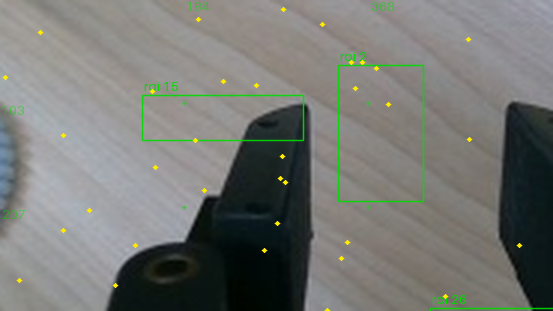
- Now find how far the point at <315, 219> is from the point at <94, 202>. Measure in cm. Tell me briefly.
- Close to 6.8cm.
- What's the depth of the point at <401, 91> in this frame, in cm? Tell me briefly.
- About 18.9cm.
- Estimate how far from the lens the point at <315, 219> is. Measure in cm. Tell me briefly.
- Looks like 19.2cm.
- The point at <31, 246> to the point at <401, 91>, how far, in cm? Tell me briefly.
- Just about 12.1cm.
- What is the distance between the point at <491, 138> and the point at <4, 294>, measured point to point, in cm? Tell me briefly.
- 15.3cm or so.
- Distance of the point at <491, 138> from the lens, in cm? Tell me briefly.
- Approximately 18.4cm.
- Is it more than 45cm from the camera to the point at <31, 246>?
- no
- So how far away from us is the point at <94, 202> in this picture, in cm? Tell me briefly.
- Approximately 20.5cm.
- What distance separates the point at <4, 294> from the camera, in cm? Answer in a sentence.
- The point at <4, 294> sits about 20.9cm away.
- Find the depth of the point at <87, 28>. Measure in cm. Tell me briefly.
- Depth: 20.9cm.
